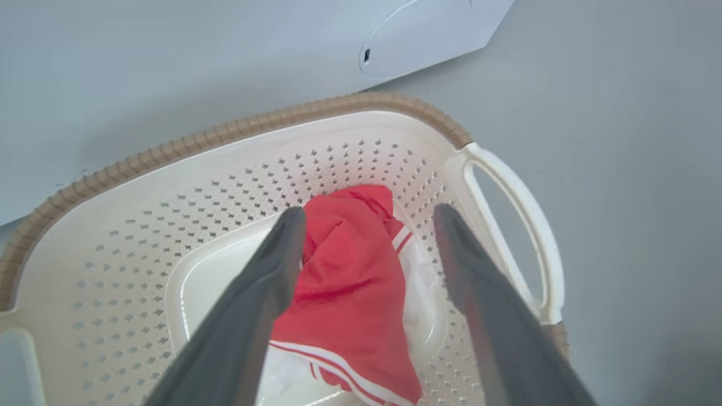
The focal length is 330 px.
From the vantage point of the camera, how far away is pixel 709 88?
0.382m

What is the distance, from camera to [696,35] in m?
0.399

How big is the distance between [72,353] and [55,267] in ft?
0.172

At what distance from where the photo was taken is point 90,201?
20.8 centimetres

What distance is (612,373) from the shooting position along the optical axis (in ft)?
1.052

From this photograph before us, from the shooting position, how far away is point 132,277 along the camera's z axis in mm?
255

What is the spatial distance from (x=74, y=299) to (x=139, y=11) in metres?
0.177

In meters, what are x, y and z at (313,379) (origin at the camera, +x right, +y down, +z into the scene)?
(-0.044, 0.164, 0.310)

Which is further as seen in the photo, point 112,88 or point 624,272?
point 624,272

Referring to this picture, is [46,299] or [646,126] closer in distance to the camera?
[46,299]

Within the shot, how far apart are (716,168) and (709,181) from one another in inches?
0.85

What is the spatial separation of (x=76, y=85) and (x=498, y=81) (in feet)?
1.300

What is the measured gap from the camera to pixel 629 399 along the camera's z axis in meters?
0.316

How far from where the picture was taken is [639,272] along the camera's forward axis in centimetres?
34.0

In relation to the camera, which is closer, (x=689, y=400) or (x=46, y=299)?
(x=46, y=299)

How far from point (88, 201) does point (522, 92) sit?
16.74 inches

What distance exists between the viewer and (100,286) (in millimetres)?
228

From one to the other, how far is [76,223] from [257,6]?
175 millimetres

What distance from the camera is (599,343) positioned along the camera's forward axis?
326 mm

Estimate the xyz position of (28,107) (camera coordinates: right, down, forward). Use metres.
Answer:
(-0.215, -0.062, 0.213)

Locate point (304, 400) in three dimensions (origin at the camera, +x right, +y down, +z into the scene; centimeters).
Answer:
(-5.2, 18.1, 30.5)
